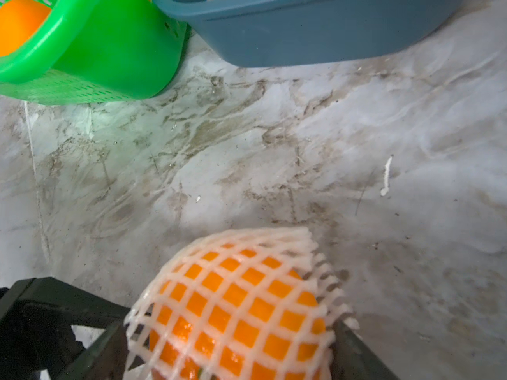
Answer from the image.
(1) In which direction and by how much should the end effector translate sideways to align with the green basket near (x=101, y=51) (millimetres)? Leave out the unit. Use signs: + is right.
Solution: -74
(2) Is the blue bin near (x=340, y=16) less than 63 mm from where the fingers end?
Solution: No
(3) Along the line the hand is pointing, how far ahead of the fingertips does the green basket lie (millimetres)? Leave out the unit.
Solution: 105
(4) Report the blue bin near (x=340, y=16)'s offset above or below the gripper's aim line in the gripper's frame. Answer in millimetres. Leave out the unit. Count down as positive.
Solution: -99
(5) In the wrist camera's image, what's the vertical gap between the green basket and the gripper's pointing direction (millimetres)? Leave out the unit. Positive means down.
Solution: -86
